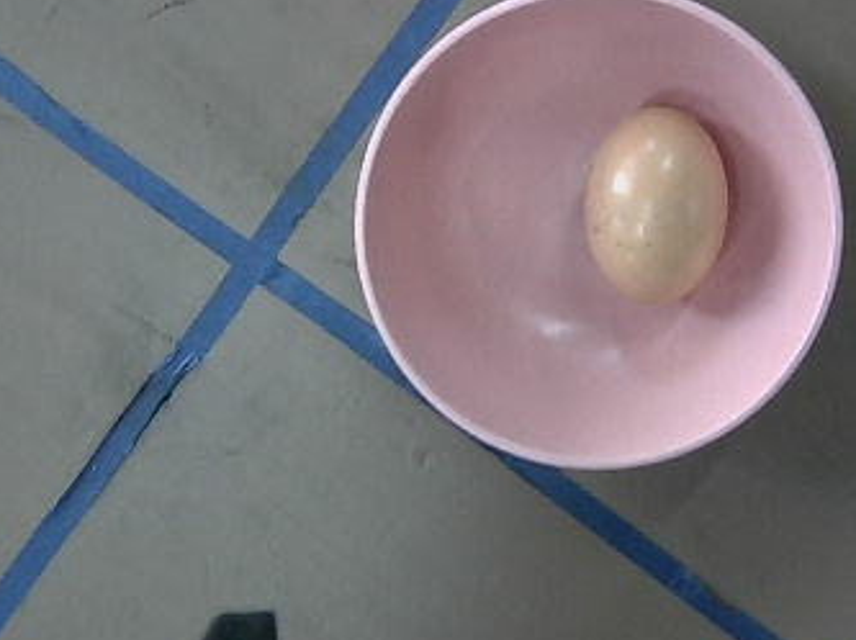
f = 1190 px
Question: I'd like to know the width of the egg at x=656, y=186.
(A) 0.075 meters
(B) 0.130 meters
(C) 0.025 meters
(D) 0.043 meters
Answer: (D) 0.043 meters

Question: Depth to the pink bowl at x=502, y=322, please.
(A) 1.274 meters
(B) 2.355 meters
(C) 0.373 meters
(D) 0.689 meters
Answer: (C) 0.373 meters

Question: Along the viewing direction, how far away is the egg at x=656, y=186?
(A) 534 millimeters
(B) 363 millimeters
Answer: (B) 363 millimeters

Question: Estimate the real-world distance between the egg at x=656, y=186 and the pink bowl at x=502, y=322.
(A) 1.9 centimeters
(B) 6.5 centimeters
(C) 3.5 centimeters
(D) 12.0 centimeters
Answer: (B) 6.5 centimeters

